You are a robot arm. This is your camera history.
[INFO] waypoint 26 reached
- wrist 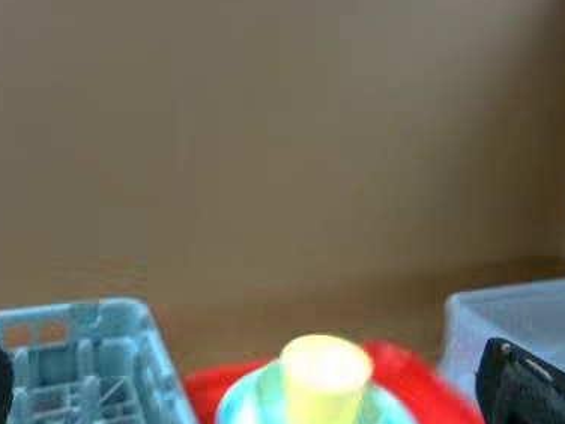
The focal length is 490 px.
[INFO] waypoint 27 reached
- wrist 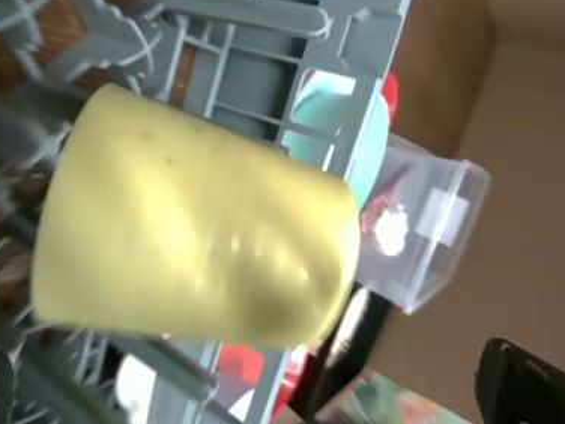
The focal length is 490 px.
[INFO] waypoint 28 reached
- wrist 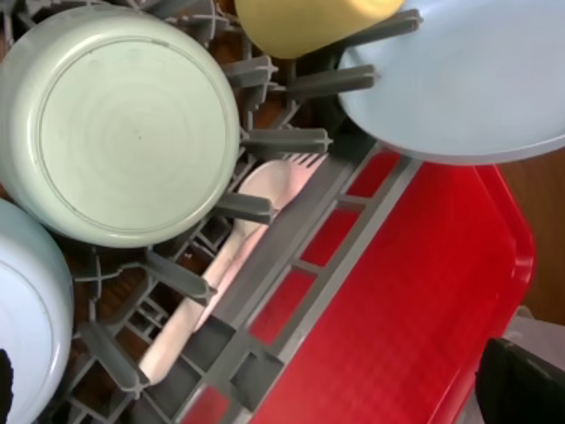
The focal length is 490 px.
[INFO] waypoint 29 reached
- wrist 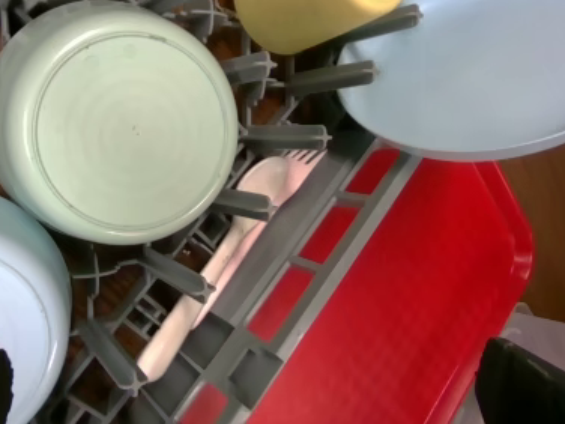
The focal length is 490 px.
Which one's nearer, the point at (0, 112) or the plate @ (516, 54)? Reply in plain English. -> Of the point at (0, 112) and the plate @ (516, 54), the one in front from the camera's view is the point at (0, 112).
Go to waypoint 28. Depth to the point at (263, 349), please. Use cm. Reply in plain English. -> As far as I can tell, the point at (263, 349) is 26.7 cm from the camera.
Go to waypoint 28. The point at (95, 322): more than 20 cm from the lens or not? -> Yep.
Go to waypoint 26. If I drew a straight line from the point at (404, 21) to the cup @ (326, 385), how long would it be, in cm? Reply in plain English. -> The segment joining the point at (404, 21) and the cup @ (326, 385) has a length of 54.5 cm.
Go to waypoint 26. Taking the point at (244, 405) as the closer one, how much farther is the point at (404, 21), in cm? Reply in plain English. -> Seen from the camera, the point at (404, 21) lies further off than the point at (244, 405) by about 24.7 cm.
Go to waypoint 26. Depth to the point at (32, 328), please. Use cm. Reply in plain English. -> The depth of the point at (32, 328) is 44.6 cm.
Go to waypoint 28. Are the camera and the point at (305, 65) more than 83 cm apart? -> Nope.
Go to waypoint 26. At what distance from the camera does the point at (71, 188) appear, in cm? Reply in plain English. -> From where the picture was taken, the point at (71, 188) is about 57.9 cm away.
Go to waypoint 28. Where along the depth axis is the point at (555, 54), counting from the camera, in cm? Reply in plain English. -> The z-distance from the camera to the point at (555, 54) is 30.6 cm.
